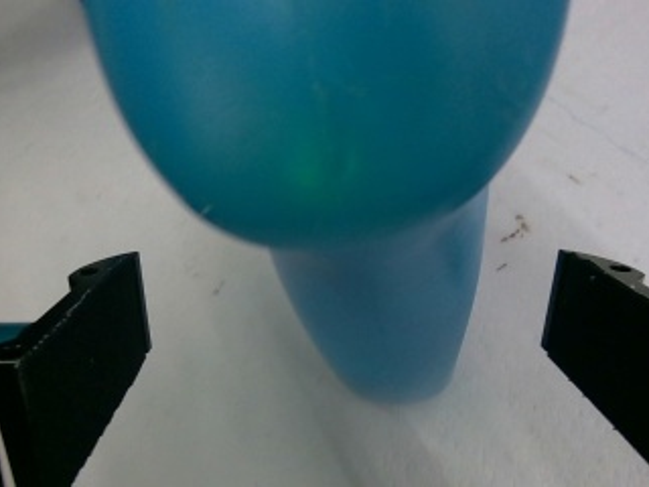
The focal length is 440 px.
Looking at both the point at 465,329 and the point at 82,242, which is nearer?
the point at 465,329

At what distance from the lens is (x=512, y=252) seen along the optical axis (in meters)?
0.184

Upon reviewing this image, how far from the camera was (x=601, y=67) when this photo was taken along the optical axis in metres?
0.215

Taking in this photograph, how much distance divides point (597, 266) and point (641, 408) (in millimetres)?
25

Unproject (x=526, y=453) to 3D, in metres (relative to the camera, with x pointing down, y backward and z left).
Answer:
(0.071, -0.153, -0.068)

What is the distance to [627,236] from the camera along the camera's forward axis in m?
0.179

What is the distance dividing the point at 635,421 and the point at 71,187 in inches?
10.59

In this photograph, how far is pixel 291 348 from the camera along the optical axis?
183mm

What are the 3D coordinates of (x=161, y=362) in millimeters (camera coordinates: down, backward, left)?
(53, -191, 72)

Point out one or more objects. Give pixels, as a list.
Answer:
- bottle [325, 122]

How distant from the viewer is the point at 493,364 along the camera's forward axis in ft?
0.548

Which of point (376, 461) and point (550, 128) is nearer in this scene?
point (376, 461)

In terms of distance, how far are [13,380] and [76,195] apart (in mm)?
216

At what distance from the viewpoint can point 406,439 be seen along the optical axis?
16.1 cm

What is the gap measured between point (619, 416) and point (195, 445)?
14.8 cm

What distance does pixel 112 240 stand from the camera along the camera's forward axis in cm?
22.4

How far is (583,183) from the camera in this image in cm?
19.1

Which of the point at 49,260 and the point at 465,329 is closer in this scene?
the point at 465,329
